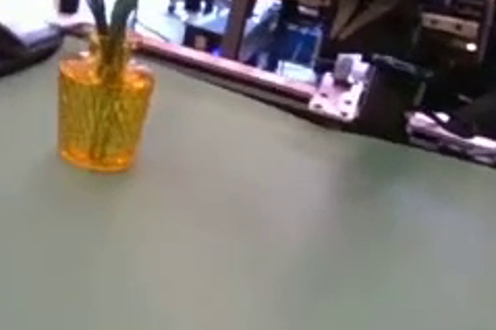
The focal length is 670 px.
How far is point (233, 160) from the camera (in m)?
0.602
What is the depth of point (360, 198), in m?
0.596
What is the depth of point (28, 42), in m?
0.680
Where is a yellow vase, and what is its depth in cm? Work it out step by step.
Position in the image: (104, 88)
Edge pixels: (105, 38), (105, 171)
Span in the image = 171 - 38 = 133 px
Actual span ≈ 9.8 cm
Depth = focal length · actual span / span in the image = 670 · 9.8 / 133 = 49.4 cm
